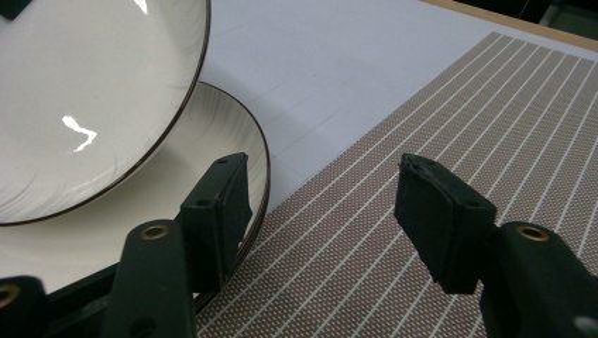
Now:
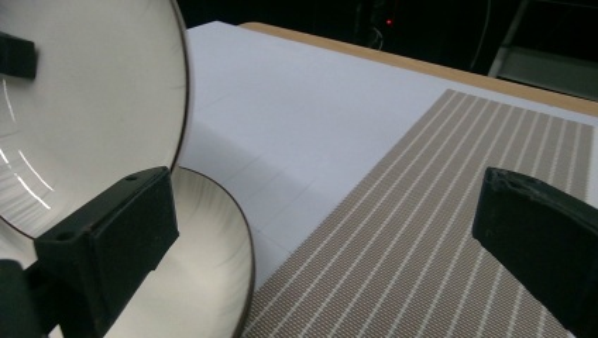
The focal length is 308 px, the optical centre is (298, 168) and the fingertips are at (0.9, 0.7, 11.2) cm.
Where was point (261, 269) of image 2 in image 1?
[276, 192]
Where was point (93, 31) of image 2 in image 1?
out of view
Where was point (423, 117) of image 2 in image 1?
[462, 59]
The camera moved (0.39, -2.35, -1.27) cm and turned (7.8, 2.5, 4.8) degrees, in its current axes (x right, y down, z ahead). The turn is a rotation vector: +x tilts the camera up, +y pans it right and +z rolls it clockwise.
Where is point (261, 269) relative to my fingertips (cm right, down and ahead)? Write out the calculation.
In image 1: (276, 192)
Lens distortion: small
With the camera's turn undone = (276, 192) rotated by (-7.8, -2.5, -4.8) degrees = (266, 237)
Disparity in y = 237 - 269 = -32 px
Pixels from centre = 237 - 168 = 69 px
Depth = (focal length * move down - pixels from centre * move ahead) / disparity = (308 * (-2.35) - 69 * (-1.27)) / (-32) = (-723.8 - (-87.63)) / (-32) = -636.17 / (-32) = 19.9 cm
Right of the camera = (x - centre x) * depth / focal length = (261 - 298) * 19.9 / 308 = -2.4 cm
Down from the camera = (y - centre y) * depth / focal length = (269 - 168) * 19.9 / 308 = 6.5 cm
From the fingertips = (right, down, depth) - fingertips = (-2.4, 6.5, 19.9) - (0.9, 0.7, 11.2) = (-3.3, 5.8, 8.7) cm
If I closed now, would that point be between the fingertips? no
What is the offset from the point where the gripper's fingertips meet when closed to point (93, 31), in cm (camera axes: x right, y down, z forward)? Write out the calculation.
In image 1: out of view, so can't triangulate
Estimated depth ~ 17.2 cm
Right of the camera ~ -11.6 cm
Down from the camera ~ -7.8 cm
From the fingertips = (right, down, depth) - fingertips = (-11.6, -7.8, 17.2) - (0.9, 0.7, 11.2) = (-12.5, -8.5, 6.0) cm
If I closed now, would that point be between the fingertips? no
